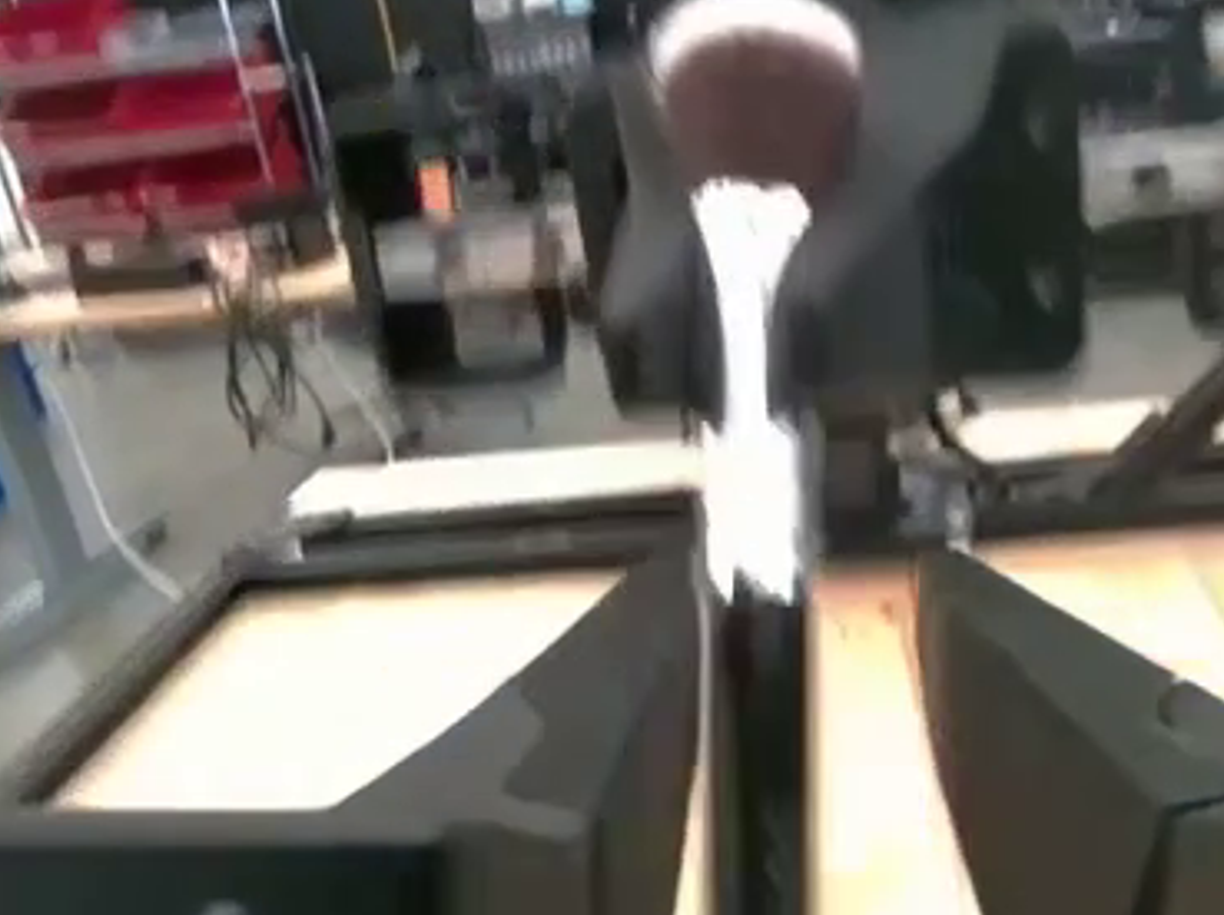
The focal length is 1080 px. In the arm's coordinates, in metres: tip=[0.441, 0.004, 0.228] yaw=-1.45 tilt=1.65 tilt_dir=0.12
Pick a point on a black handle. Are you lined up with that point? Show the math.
Black handle: at (764, 687)
Going straight down, the gripper lands at: (814, 604)
Gap right in the picture ≈ -0.006 m
Gap up in the picture ≈ -0.011 m
Picture right, in the arm's axes = (cos(yaw), sin(yaw)) = (cos(-1.45), sin(-1.45)) = (0.121, -0.993)
Picture up, in the arm's axes = (-sin(yaw), cos(yaw)) = (0.993, 0.121)
Move = gap right × picture right + gap up × picture up = -0.006 × (0.121, -0.993) + (-0.011) × (0.993, 0.121) = (-0.012, 0.005) m
Target = tip + move = (0.441, 0.004) + (-0.012, 0.005) = (0.429, 0.009) m
Length of the move = √((-0.012)² + 0.005²) = 0.013 m
Lined up (within 0.02 m)? 0.013 < 0.02, so yes
